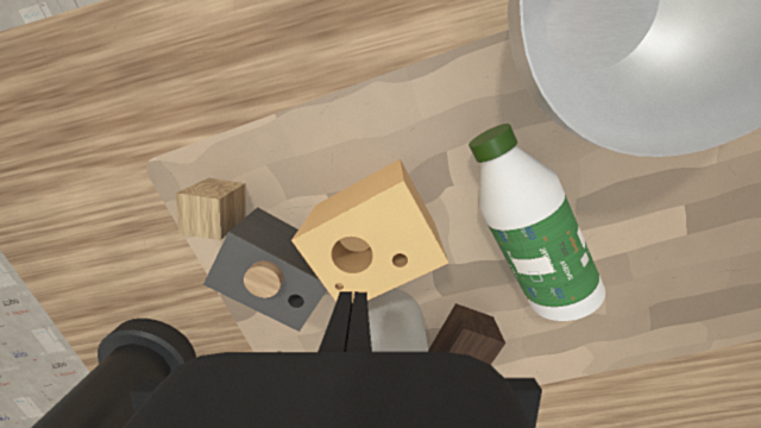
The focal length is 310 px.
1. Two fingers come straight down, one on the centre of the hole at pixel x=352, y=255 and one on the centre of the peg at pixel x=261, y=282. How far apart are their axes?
73 millimeters.
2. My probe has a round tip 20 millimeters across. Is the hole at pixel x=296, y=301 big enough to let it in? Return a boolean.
False
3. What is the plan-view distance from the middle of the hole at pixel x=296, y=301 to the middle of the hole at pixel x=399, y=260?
91 millimeters.
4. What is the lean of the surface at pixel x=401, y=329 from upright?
0 deg.
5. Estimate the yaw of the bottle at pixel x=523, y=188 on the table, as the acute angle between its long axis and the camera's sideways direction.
59 deg.
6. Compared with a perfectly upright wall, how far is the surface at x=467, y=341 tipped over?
90 deg.
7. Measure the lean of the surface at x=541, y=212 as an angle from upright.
83 deg.
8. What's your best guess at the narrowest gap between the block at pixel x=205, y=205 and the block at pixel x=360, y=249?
60 millimeters.
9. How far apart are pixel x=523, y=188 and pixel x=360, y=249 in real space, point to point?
123 millimeters.
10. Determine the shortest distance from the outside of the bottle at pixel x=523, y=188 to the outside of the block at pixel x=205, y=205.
181 millimeters.
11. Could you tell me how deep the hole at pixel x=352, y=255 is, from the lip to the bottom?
32 millimeters.
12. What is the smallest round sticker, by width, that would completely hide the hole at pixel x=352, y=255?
28 millimeters.
